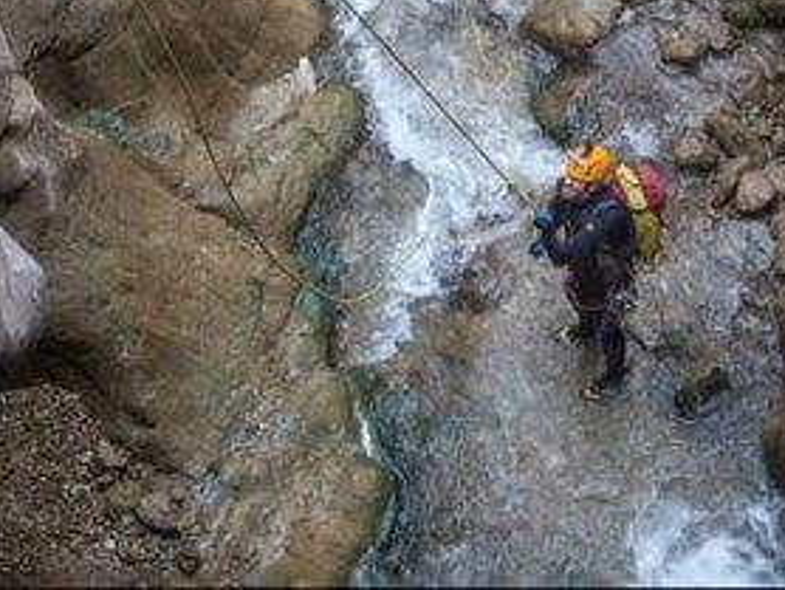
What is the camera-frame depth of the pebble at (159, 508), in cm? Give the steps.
Opposite edges: (156, 489), (157, 532)
Actual size across the line of sight ≈ 26.5 cm
Apparent size = √((157 - 156)² + (532 - 489)²) = 43 px
Focal length ≈ 1440 px
Distance from the camera = focal length · actual size / apparent size = 1440 · 26.5 / 43 = 887.4 cm
